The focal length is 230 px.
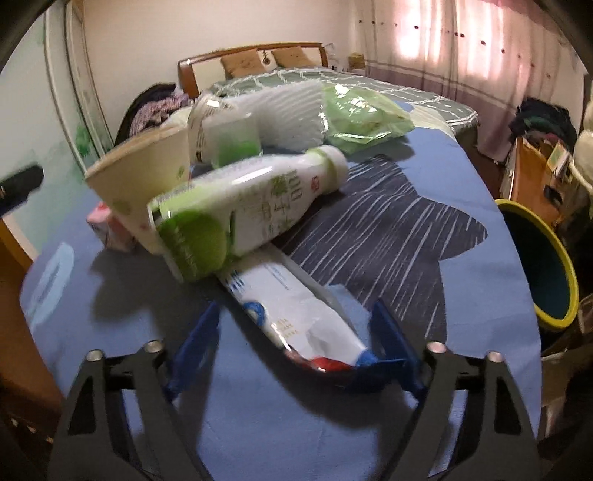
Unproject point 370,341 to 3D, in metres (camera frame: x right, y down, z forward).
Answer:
(0.041, 0.053, 0.109)

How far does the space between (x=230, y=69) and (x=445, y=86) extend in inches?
99.45

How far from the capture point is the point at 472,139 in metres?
1.34

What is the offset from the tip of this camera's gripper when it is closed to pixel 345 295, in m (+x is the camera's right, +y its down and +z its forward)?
(0.029, -0.005, 0.001)

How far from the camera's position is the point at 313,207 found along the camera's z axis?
0.18 meters

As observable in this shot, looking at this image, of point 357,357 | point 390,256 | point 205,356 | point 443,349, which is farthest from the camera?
point 390,256

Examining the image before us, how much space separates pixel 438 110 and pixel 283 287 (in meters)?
1.63

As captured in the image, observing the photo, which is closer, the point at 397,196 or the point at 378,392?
the point at 378,392

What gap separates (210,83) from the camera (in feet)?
5.96

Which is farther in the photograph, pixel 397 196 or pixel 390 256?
pixel 397 196

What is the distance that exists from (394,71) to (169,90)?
2.81m

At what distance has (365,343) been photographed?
109 millimetres

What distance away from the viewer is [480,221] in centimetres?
16.3

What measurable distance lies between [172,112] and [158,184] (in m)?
2.07

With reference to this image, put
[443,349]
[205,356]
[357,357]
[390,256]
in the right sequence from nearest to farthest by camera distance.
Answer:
[443,349] < [357,357] < [205,356] < [390,256]

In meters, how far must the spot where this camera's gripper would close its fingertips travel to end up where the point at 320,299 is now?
0.02

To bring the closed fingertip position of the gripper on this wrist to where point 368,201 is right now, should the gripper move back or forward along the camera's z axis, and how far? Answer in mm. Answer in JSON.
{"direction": "forward", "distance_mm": 49}

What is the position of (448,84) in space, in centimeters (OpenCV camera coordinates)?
(188.8, -193.7, 179.0)

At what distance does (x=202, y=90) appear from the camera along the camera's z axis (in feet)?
5.95

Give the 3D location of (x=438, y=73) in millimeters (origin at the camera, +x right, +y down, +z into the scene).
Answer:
(1795, -2108, 1805)

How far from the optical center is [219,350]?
0.11 meters

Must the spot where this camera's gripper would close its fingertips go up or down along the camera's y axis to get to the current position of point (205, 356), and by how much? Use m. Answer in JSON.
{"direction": "down", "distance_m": 0.027}

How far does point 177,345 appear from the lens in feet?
0.23

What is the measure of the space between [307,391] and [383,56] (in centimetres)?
364.4

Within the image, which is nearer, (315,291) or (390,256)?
(315,291)

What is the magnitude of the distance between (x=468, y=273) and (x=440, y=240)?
35 millimetres

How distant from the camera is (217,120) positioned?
0.561 feet
